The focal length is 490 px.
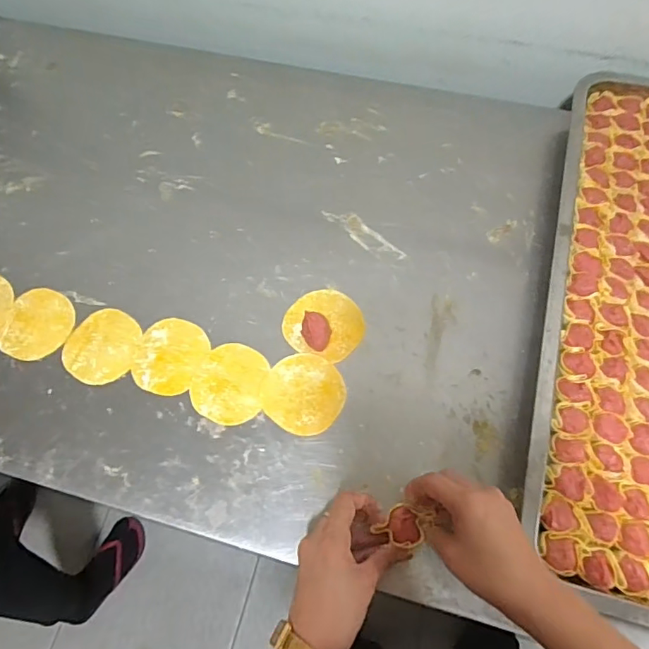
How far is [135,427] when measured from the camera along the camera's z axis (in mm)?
496

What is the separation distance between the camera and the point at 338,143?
63.2 cm

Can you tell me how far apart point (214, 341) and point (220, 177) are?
22.0 centimetres

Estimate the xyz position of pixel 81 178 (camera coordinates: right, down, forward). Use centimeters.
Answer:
(-30.8, -18.5, 62.6)

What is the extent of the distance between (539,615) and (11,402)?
20.08 inches

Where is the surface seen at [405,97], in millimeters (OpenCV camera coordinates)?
(107, -300, 653)

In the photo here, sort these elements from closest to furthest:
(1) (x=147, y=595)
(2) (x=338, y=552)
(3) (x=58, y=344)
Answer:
(2) (x=338, y=552), (3) (x=58, y=344), (1) (x=147, y=595)

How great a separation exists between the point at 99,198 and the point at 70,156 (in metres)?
0.086

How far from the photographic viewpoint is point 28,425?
49.7 cm

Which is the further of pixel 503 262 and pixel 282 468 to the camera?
pixel 503 262

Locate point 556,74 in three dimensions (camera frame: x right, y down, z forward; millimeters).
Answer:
(300, -323, 638)

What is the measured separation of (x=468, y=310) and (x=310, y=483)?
0.246 meters

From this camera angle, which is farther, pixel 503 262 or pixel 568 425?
pixel 503 262

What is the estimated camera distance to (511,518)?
37.1 centimetres

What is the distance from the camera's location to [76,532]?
123.6 centimetres

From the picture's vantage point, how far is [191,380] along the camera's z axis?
51.4cm

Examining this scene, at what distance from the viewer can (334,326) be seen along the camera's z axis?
1.741ft

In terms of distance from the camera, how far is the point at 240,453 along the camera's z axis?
0.482m

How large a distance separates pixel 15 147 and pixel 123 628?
99.2 cm

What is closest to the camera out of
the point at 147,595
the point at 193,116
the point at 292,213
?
the point at 292,213

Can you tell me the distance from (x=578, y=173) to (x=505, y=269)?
14.0 centimetres

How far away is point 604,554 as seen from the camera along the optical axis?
405mm

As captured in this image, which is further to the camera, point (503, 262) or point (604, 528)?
point (503, 262)
